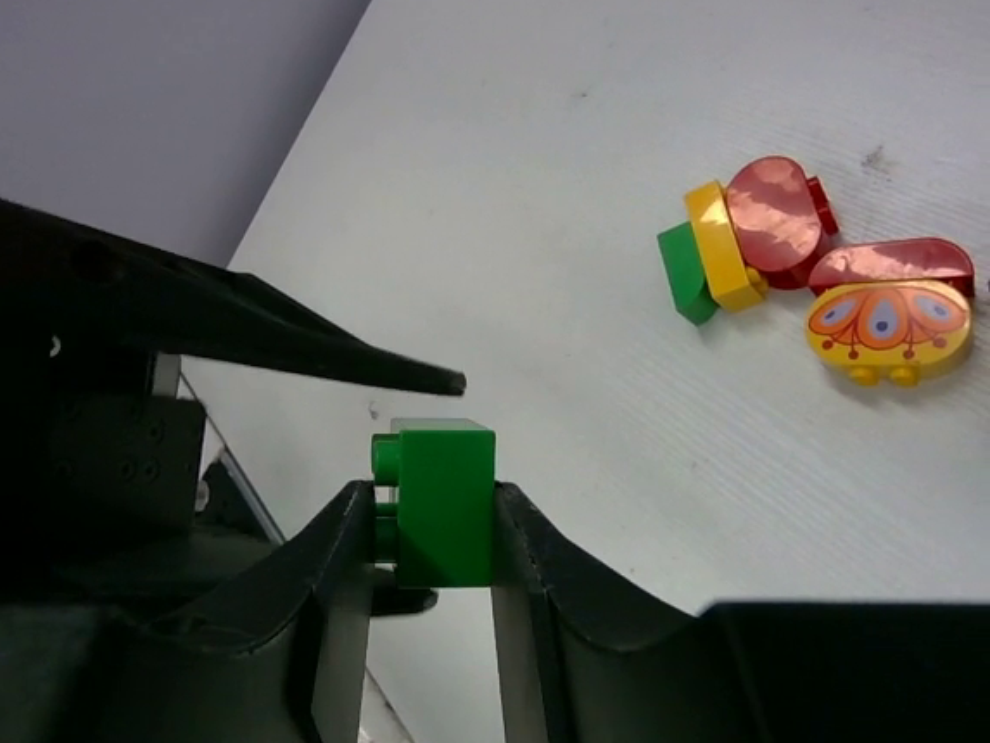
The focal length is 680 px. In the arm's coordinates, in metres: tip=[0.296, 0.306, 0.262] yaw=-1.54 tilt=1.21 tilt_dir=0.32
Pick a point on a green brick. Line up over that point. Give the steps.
Green brick: pixel (439, 482)
Spot straight below the gripper: (749, 540)
Offset right in the image ≈ 0.012 m (measured parallel to the ground, though from here the point appears left of the landing spot)
Offset up in the image ≈ 0.001 m
Image right, in the arm's axes = (cos(yaw), sin(yaw)) = (cos(-1.54), sin(-1.54)) = (0.031, -1.000)
Image up, in the arm's axes = (-sin(yaw), cos(yaw)) = (1.000, 0.031)
Move = offset right * image right + offset up * image up = 0.012 * (0.031, -1.000) + 0.001 * (1.000, 0.031) = (0.001, -0.012) m
Goal = tip + move = (0.296, 0.306) + (0.001, -0.012) = (0.297, 0.294) m
Distance to move = sqrt(0.001^2 + (-0.012)^2) = 0.012 m
Already lined up (within 0.02 m)? 0.012 < 0.02, so yes
